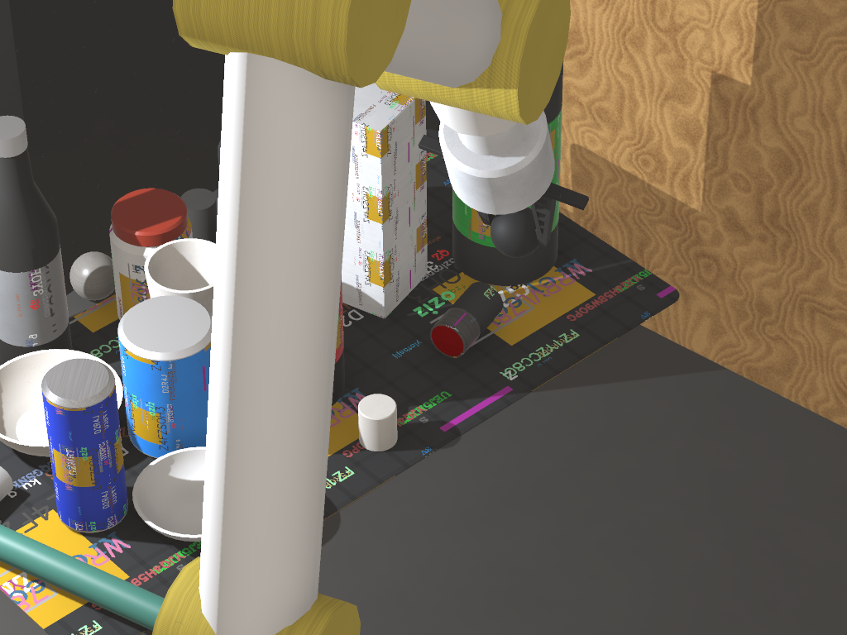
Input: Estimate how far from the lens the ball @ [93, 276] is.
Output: approx. 2.25 meters
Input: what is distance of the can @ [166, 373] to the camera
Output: approx. 2.06 meters
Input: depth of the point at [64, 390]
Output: approx. 1.99 meters
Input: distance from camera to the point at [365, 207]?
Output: approx. 2.19 meters
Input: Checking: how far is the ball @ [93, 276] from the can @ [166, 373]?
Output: approx. 0.21 meters
